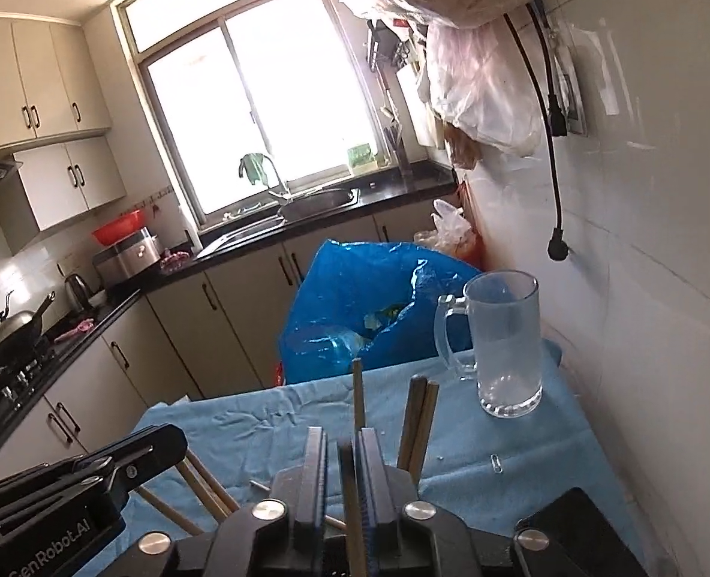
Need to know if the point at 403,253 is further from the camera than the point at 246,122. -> No.
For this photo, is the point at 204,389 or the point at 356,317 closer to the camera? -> The point at 356,317.
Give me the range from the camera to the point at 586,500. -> 241 millimetres.
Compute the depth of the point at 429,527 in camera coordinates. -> 65 millimetres.
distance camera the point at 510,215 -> 806 millimetres.
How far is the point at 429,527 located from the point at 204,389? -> 1923 millimetres.
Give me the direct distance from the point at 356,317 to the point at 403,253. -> 171 millimetres.
